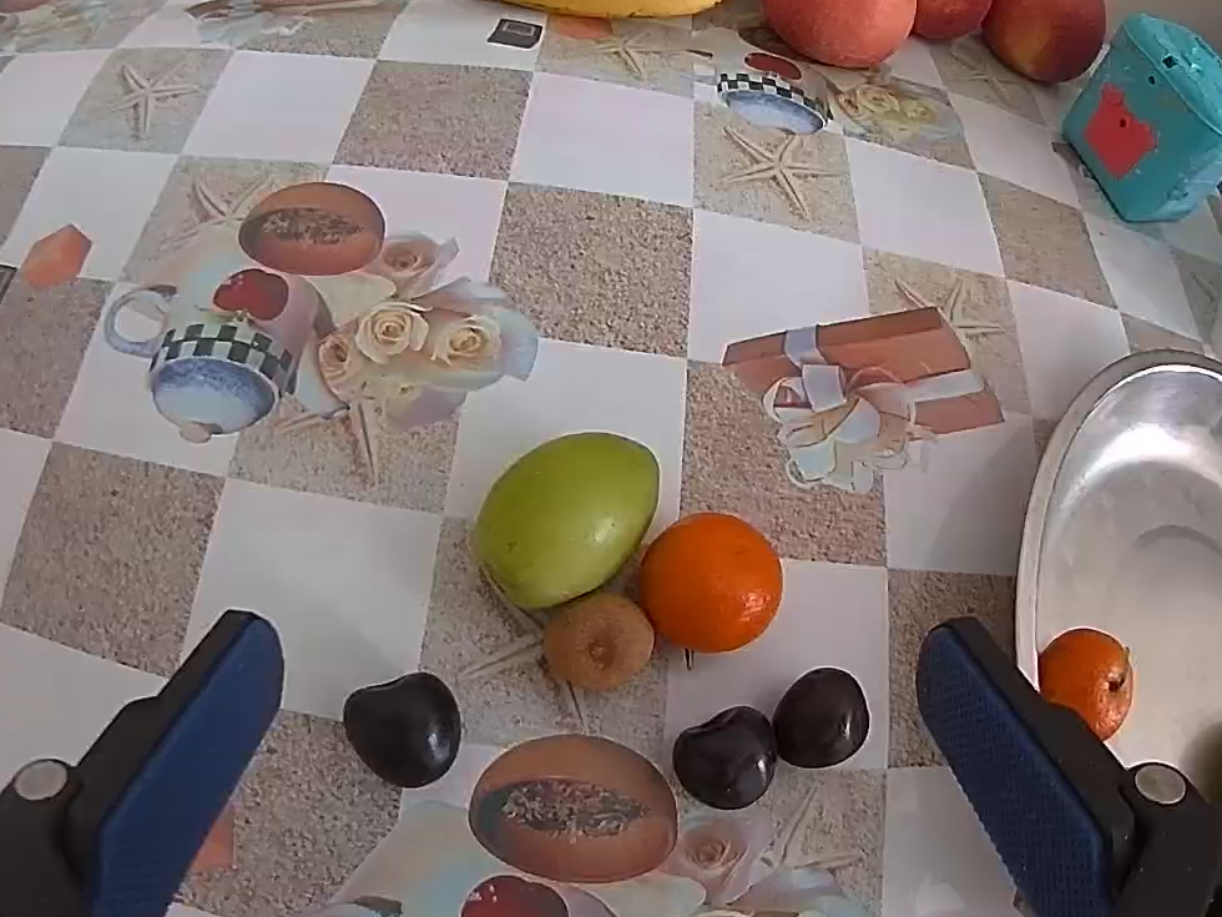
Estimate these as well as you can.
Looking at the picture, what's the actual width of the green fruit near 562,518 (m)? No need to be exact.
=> Roughly 0.05 meters
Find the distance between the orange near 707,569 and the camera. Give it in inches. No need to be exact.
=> Roughly 7 inches
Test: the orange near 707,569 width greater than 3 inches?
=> No
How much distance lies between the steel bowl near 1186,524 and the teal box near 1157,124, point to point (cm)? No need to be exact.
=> Roughly 18 centimeters
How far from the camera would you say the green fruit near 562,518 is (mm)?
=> Roughly 179 millimeters
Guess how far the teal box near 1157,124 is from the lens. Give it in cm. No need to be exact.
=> Roughly 27 centimeters
